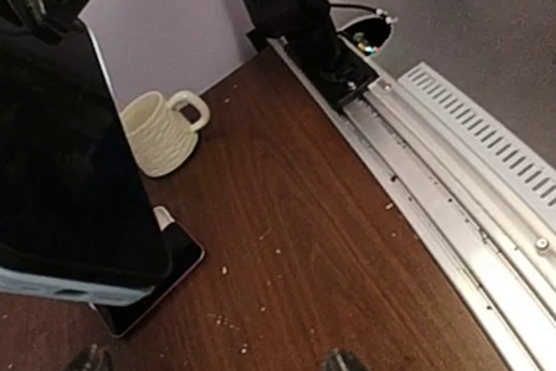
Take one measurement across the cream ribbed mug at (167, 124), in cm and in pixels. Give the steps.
Real span ≈ 11.0 cm
Endpoints: (151, 92), (185, 159)
Span in pixels = √((185 - 151)² + (159 - 92)²) = 75 px
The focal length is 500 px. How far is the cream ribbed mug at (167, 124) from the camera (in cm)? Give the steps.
Depth = focal length · real span / span in pixels = 500 · 11.0 / 75 = 73.3 cm
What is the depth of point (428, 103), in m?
0.494
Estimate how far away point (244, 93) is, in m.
0.737
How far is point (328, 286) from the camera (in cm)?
41.7
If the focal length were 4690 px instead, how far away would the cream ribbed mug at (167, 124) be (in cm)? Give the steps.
Depth = focal length · real span / span in pixels = 4690 · 11.0 / 75 = 687.9 cm
